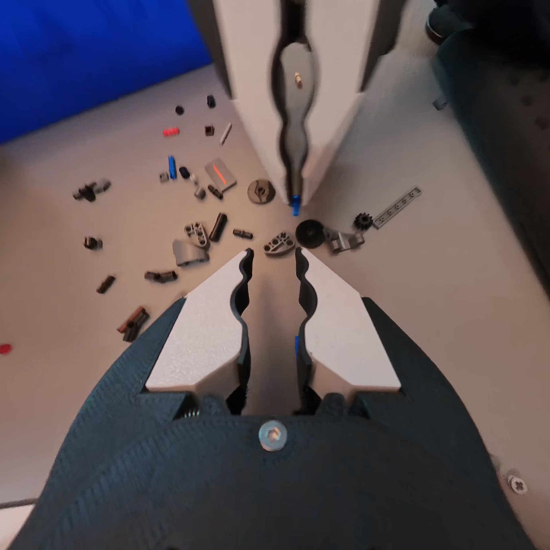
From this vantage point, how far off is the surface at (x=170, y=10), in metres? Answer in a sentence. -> From where the picture was taken, the surface at (x=170, y=10) is about 0.199 m away.
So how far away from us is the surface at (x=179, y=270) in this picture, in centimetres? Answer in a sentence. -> In camera coordinates, the surface at (x=179, y=270) has a depth of 19.1 cm.
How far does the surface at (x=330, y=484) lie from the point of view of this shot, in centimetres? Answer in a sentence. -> The surface at (x=330, y=484) has a depth from the camera of 4.2 cm.
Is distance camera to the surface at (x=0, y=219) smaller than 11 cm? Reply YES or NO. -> NO
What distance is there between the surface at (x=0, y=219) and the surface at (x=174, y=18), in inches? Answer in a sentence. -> From the surface at (x=0, y=219) to the surface at (x=174, y=18) it is 9.8 in.
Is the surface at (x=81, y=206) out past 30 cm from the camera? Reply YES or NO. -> NO
